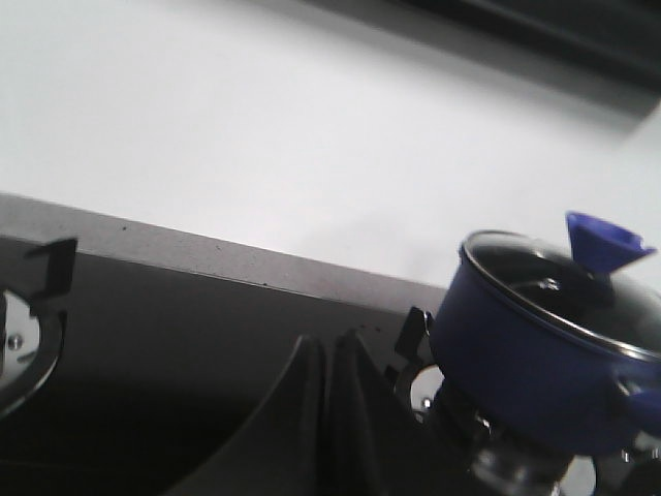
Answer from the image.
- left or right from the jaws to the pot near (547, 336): Right.
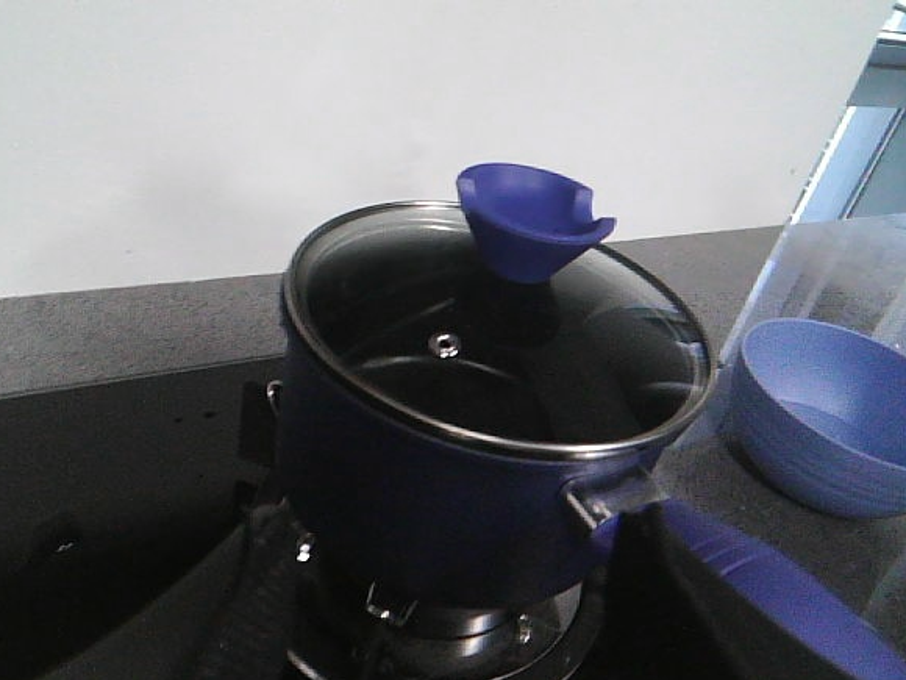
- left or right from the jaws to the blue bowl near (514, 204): Right.
